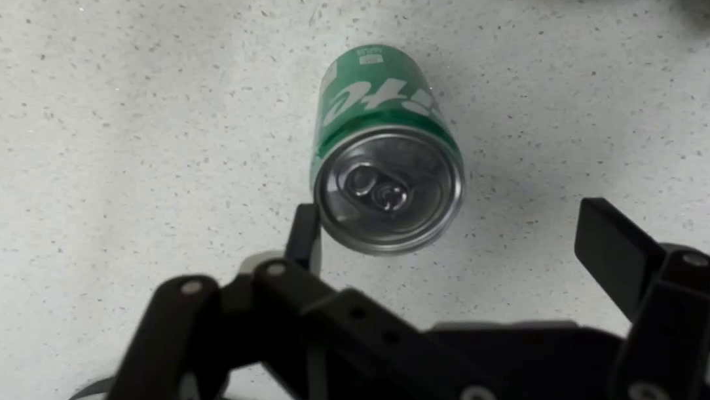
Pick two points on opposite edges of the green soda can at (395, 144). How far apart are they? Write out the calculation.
True size ≈ 5.0 cm
Edge pixels: (310, 176), (446, 126)
Size in pixels = √((446 - 310)² + (176 - 126)²) = 145 px
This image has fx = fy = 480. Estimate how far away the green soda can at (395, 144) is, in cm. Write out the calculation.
Depth = focal length × true size / size in pixels = 480 × 5.0 / 145 = 16.6 cm
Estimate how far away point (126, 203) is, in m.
0.28
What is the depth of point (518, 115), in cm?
27.1
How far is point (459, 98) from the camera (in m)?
0.26
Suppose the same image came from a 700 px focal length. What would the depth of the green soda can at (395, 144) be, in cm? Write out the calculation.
Depth = focal length × true size / size in pixels = 700 × 5.0 / 145 = 24.1 cm
